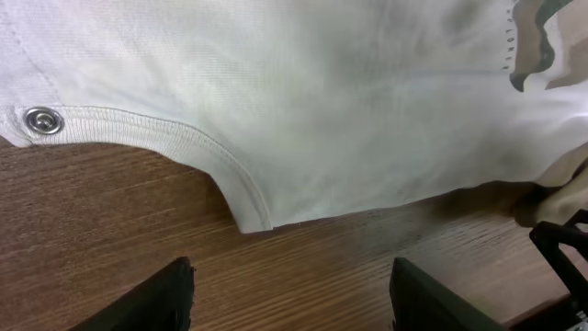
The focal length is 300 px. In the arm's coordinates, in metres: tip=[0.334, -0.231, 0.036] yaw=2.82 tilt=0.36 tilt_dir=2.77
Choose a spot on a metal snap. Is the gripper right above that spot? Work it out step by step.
Metal snap: at (39, 120)
Going straight down, the gripper lands at: (257, 196)
Offset right in the picture: about -0.067 m
Offset up in the picture: about 0.044 m
Picture right, in the arm's axes = (cos(yaw), sin(yaw)) = (cos(2.82), sin(2.82)) = (-0.949, 0.316)
Picture up, in the arm's axes = (-sin(yaw), cos(yaw)) = (-0.316, -0.949)
Move = offset right * picture right + offset up * picture up = -0.067 * (-0.949, 0.316) + 0.044 * (-0.316, -0.949) = (0.050, -0.063) m
Goal = tip + move = (0.334, -0.231) + (0.050, -0.063) = (0.384, -0.294) m
Distance to move = sqrt(0.050^2 + (-0.063)^2) = 0.080 m
Lined up (within 0.02 m)? 0.080 >= 0.02, so no
